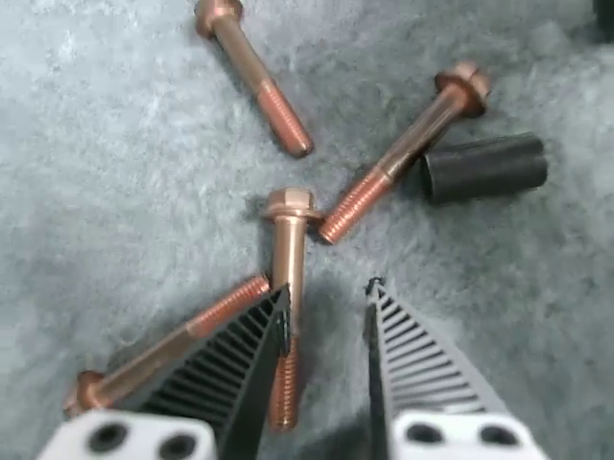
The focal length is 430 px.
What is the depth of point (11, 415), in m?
0.150
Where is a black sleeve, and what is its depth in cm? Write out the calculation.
Pixel: (486, 168)
Opposite edges: (480, 140), (487, 197)
Apparent size = sqrt((487 - 480)^2 + (197 - 140)^2) = 57 px
True size ≈ 1.8 cm
Depth = focal length * true size / apparent size = 430 * 1.8 / 57 = 13.6 cm
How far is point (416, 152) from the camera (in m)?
0.144
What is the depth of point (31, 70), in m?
0.189
